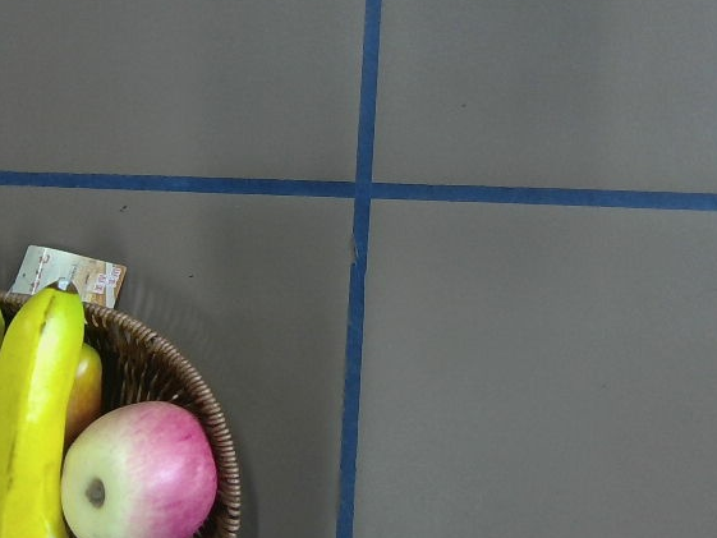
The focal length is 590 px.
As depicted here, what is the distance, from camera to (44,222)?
394 millimetres

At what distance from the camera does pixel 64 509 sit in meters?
0.306

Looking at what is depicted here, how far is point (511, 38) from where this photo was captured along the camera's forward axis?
14.13 inches

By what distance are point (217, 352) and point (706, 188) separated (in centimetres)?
31.2

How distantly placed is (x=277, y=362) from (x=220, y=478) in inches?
3.03

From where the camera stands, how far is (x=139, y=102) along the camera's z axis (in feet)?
1.267

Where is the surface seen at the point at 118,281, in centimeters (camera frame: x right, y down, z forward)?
(-15.7, 0.8, 38.5)

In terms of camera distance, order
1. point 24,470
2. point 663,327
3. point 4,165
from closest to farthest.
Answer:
point 24,470 → point 663,327 → point 4,165

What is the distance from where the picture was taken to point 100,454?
0.988 feet

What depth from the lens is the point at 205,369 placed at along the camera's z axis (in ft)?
1.253

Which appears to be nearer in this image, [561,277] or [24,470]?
[24,470]

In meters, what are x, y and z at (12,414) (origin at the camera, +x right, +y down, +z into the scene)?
(-0.174, 0.073, 0.295)

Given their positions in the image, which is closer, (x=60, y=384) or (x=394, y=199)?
(x=60, y=384)

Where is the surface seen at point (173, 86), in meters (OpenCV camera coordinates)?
(-0.122, -0.120, 0.384)

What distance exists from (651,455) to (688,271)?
0.362 feet

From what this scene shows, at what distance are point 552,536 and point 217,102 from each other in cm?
34.0

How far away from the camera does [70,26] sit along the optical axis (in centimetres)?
39.1

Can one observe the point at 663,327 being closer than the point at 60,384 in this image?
No

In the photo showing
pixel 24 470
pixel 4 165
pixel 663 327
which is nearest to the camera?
pixel 24 470

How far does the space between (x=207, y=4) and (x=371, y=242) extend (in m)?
0.189

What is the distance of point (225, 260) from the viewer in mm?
381

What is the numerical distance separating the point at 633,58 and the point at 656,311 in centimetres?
15.1

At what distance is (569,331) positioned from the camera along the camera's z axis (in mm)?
358
